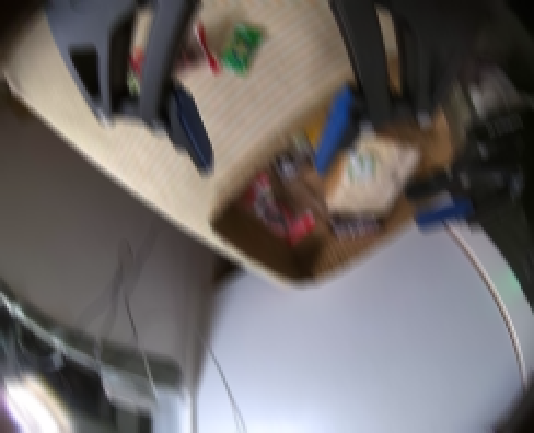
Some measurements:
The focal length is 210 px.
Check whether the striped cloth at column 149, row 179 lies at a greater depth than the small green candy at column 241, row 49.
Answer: Yes.
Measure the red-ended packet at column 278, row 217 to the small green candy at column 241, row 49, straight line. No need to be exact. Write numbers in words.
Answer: Eighteen centimetres.
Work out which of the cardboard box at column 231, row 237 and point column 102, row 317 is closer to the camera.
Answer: The cardboard box at column 231, row 237.
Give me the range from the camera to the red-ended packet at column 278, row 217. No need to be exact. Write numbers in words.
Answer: Twenty-two centimetres.
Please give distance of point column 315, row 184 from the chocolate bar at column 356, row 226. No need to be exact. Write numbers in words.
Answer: Seven centimetres.
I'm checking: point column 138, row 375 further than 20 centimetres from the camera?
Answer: Yes.
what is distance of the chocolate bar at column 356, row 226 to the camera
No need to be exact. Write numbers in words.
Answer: Twenty-three centimetres.
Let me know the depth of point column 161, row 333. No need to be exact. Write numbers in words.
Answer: Forty-one centimetres.
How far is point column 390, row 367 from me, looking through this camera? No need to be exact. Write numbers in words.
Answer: Eighteen centimetres.
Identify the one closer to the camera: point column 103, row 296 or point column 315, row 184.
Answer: Point column 315, row 184.
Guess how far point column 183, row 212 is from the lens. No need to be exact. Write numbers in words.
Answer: Twenty-five centimetres.
